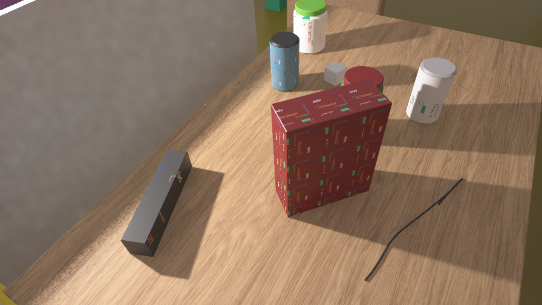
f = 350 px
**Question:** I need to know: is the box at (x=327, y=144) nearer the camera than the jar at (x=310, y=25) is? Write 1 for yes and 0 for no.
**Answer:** 1

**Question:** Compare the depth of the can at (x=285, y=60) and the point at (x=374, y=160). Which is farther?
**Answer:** Looks like the can at (x=285, y=60).

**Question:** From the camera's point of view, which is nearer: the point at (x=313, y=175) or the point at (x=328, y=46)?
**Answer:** That's the point at (x=313, y=175).

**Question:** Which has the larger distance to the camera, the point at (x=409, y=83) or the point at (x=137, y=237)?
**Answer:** That would be the point at (x=409, y=83).

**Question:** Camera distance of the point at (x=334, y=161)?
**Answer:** It's about 524 mm away.

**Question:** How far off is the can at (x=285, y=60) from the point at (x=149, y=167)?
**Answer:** approx 364 mm

